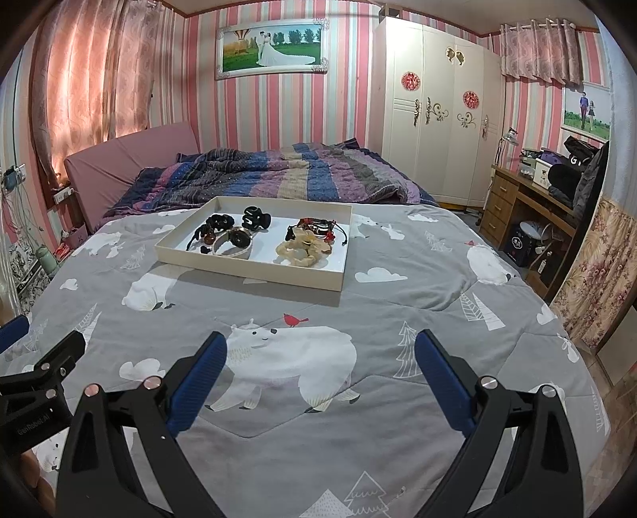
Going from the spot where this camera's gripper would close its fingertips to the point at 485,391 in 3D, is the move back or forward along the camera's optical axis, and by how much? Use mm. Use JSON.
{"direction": "back", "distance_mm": 70}

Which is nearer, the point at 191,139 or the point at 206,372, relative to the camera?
the point at 206,372

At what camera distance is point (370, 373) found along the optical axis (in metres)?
0.235

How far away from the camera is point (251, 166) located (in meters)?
1.701

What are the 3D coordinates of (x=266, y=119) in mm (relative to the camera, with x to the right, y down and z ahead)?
(-633, -1717, 2559)

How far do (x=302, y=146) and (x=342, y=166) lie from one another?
1.081 m

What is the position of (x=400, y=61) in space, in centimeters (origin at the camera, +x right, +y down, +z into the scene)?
(81.3, -199.1, 173.5)

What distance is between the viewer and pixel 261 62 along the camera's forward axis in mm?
2112

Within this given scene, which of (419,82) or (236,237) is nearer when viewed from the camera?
(236,237)

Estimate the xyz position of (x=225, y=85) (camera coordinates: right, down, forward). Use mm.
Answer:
(-1125, -2125, 2250)

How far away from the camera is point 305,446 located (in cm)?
16.9

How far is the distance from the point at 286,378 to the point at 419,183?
2.734m

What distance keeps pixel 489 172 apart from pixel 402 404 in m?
3.213

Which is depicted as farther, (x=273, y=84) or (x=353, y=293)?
(x=273, y=84)

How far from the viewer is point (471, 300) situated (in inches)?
12.76

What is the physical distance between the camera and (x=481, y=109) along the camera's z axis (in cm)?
194.6

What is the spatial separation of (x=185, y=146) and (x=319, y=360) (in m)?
3.001

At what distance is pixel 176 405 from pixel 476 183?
10.739 ft

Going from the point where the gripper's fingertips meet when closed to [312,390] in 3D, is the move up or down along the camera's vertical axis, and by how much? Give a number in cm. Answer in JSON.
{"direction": "down", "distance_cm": 9.0}

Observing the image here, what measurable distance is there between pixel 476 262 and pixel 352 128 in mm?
2811

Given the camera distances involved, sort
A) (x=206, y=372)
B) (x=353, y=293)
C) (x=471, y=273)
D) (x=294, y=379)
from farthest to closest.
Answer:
1. (x=471, y=273)
2. (x=353, y=293)
3. (x=294, y=379)
4. (x=206, y=372)

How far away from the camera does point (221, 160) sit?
5.845 ft

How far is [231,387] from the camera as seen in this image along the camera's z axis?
0.213 metres

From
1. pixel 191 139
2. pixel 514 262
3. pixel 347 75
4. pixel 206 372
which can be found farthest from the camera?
pixel 191 139

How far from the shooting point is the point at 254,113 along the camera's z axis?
2499 mm

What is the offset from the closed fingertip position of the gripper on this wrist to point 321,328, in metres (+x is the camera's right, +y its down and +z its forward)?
(0.001, 0.043, 0.156)

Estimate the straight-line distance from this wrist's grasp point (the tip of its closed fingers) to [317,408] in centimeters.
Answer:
12.4
